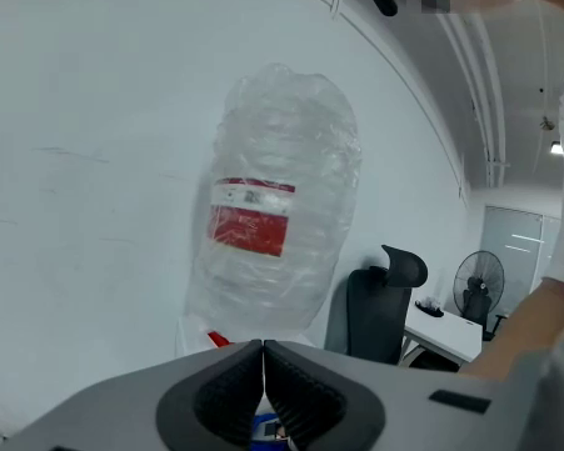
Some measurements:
What is the depth value of point (398, 301)?
1) 79cm 2) 44cm
Answer:
1)
point (154, 351) vs point (423, 287), which is further away
1) point (423, 287) 2) point (154, 351)
Answer:
1)
Point (430, 270) — depth?
1) 97cm 2) 206cm 3) 141cm 4) 66cm
Answer:
3)
Distance between point (261, 178) and point (154, 351) please
1) 97cm 2) 25cm 3) 190cm 4) 49cm
Answer:
4)
Which one is closer to the lens, point (261, 178) or point (138, 234), in this image?
1) point (138, 234) 2) point (261, 178)
Answer:
2)
How far is point (220, 128) from where the picture was taken?
1) 26cm 2) 57cm 3) 12cm 4) 6cm
Answer:
1)
